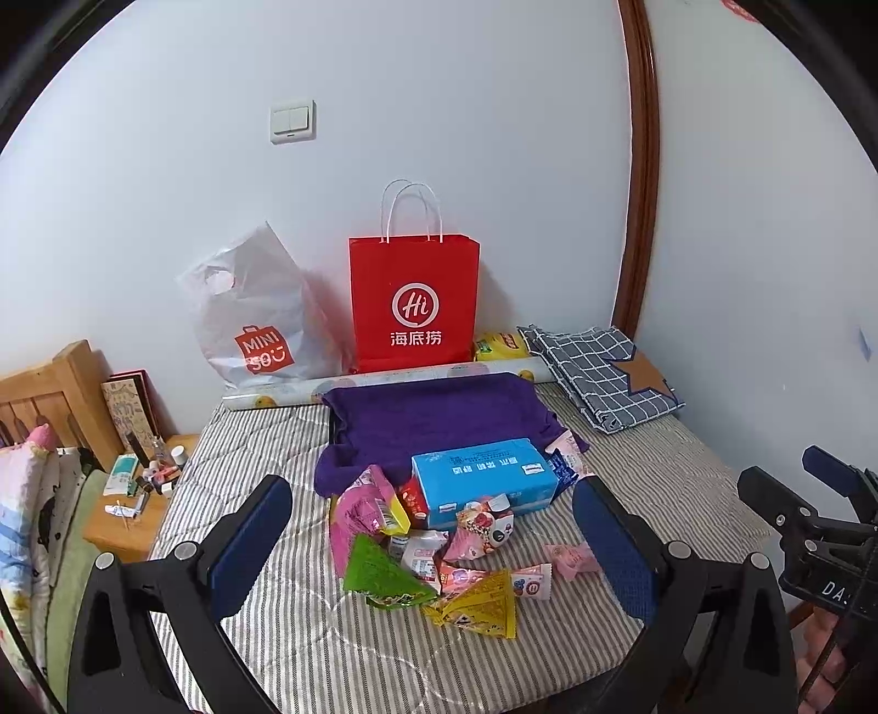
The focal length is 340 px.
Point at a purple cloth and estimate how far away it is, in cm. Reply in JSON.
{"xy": [433, 417], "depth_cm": 55.3}
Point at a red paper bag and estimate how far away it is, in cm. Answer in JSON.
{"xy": [415, 302], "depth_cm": 59.6}
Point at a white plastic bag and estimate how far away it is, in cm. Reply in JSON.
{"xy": [257, 318], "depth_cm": 49.7}
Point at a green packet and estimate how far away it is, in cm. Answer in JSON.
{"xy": [383, 574], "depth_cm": 25.6}
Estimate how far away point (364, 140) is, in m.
0.51
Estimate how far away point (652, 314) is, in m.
0.72
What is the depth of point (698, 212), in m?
0.49
